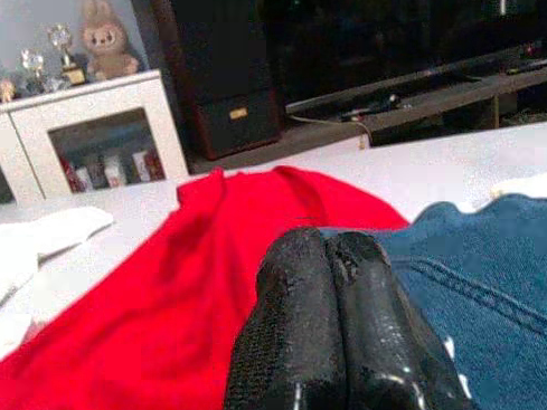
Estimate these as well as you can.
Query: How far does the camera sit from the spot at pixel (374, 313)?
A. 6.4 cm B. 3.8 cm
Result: A. 6.4 cm
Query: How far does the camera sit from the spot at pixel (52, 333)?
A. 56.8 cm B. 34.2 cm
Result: B. 34.2 cm
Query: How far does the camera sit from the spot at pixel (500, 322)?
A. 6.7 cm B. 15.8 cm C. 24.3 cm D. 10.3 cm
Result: B. 15.8 cm
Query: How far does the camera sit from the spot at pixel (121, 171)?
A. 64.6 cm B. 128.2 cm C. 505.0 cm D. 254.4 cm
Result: B. 128.2 cm
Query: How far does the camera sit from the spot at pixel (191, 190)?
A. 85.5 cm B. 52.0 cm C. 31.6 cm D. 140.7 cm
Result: B. 52.0 cm
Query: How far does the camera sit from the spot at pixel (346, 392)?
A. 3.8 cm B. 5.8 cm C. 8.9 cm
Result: B. 5.8 cm
